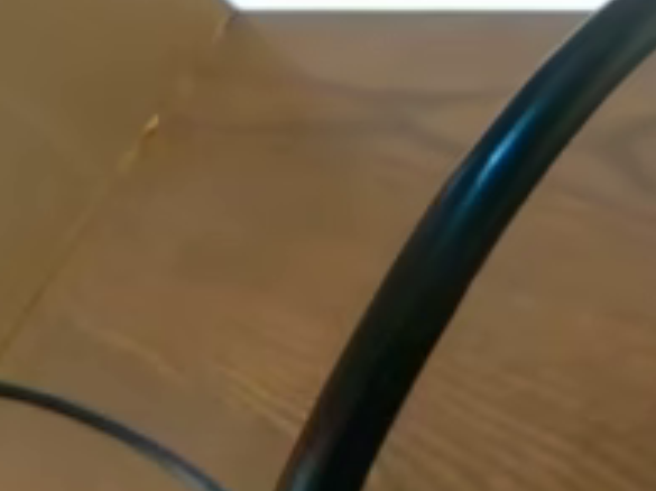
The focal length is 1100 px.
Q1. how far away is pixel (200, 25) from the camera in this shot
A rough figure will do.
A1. 42 in

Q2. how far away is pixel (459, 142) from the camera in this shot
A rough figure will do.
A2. 31 in

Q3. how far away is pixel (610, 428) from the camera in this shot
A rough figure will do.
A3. 23 in

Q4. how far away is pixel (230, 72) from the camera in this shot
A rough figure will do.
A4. 41 in

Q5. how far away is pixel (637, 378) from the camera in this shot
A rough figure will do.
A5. 23 in

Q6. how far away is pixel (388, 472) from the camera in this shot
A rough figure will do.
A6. 25 in

